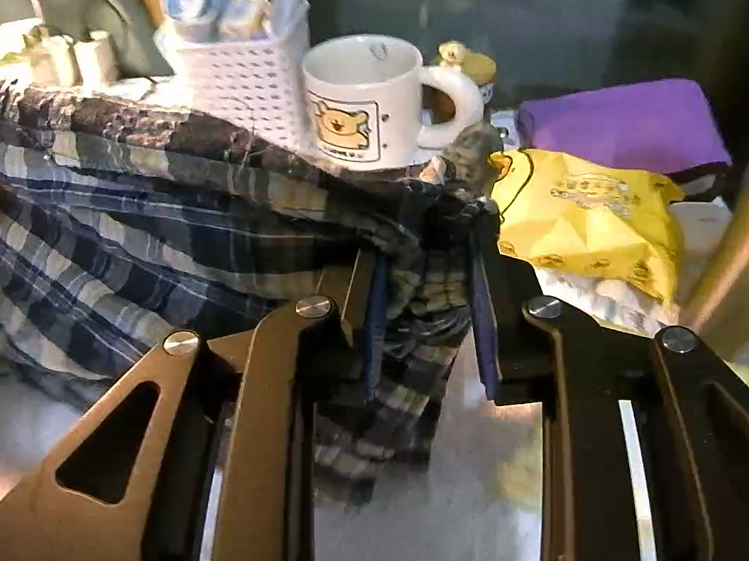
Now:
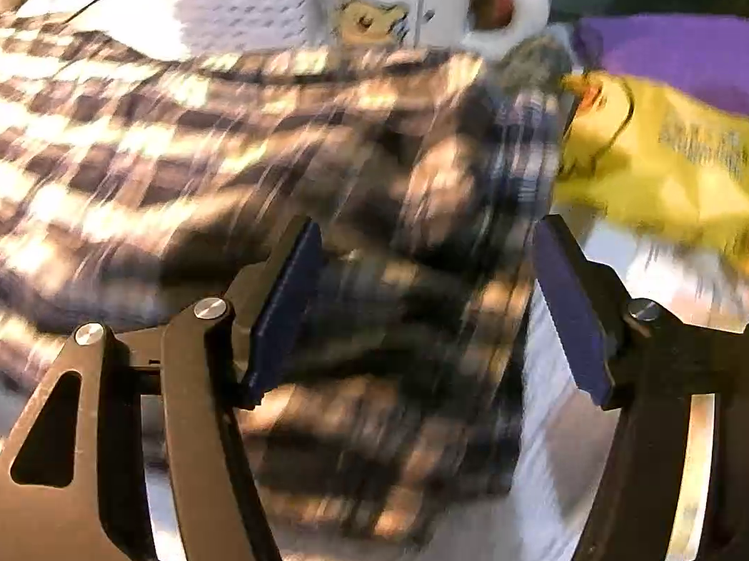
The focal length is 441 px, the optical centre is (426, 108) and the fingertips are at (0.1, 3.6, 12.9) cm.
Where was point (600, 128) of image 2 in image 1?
[508, 189]
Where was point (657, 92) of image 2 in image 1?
[557, 157]
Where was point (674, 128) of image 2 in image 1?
[566, 184]
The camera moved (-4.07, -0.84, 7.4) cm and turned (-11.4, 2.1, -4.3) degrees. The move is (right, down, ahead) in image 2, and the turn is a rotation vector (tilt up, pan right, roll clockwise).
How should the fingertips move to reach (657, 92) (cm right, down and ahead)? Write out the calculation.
In image 1: (557, 157)
Lens distortion: too large to triangulate
Estimated depth ≈ 18.9 cm
Right of the camera ≈ 11.0 cm
Down from the camera ≈ -0.8 cm
From the fingertips = (right, down, depth) - fingertips = (11.0, -0.8, 18.9) - (0.1, 3.6, 12.9) = (10.9, -4.4, 6.0) cm
Between the fingers? no
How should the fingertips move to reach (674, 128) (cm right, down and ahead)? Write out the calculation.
In image 1: (566, 184)
Lens distortion: too large to triangulate
Estimated depth ≈ 17.5 cm
Right of the camera ≈ 11.1 cm
Down from the camera ≈ 0.9 cm
From the fingertips = (right, down, depth) - fingertips = (11.1, 0.9, 17.5) - (0.1, 3.6, 12.9) = (11.0, -2.7, 4.6) cm
Between the fingers? no
